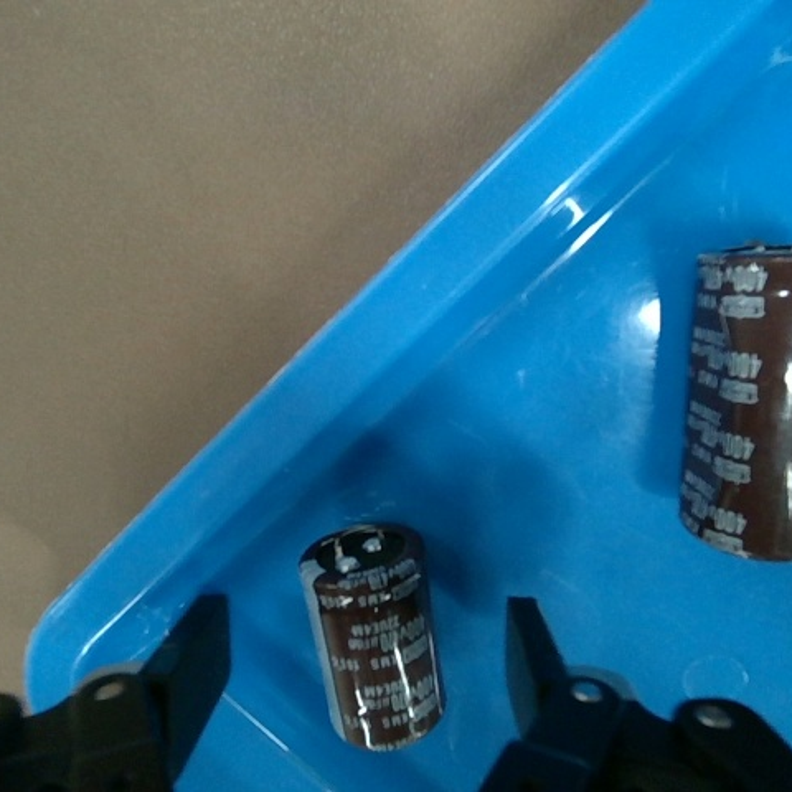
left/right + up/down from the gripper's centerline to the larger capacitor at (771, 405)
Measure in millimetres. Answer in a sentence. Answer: The lateral and vertical move bringing the gripper in line with the larger capacitor at (771, 405) is 80 millimetres right and 65 millimetres up.
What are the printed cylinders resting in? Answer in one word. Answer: Tray
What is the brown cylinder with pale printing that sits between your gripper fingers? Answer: It is an electrolytic capacitor.
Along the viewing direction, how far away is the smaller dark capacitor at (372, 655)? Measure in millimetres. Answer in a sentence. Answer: The depth of the smaller dark capacitor at (372, 655) is 146 millimetres.
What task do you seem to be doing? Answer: Picking up a small part
